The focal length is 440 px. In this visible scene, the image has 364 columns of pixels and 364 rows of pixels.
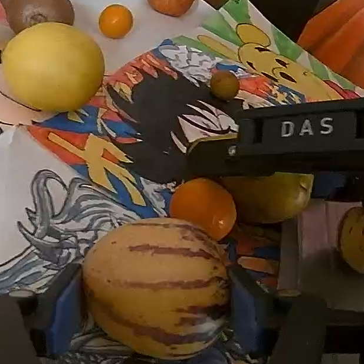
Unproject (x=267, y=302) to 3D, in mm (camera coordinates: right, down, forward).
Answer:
(22, 31, 107)

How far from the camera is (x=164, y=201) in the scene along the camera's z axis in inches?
9.31

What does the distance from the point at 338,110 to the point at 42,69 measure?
16.4 centimetres

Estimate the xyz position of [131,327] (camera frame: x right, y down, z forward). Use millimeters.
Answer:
(-15, 44, 127)

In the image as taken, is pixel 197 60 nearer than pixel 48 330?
No

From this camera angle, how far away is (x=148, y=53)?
15.34 inches

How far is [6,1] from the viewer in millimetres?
331

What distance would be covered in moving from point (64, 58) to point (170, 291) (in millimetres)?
160

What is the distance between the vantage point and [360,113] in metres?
0.131

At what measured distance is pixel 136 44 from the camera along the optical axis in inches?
16.01

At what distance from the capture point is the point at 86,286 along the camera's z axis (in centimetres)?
13.4

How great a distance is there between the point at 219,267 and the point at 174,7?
0.457 m

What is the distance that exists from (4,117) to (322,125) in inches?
6.97

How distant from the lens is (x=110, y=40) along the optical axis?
38.6 cm

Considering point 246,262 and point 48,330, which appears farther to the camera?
point 246,262

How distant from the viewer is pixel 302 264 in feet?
0.795

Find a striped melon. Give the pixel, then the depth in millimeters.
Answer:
[158,287], 125 millimeters

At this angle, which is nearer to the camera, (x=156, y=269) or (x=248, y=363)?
(x=156, y=269)
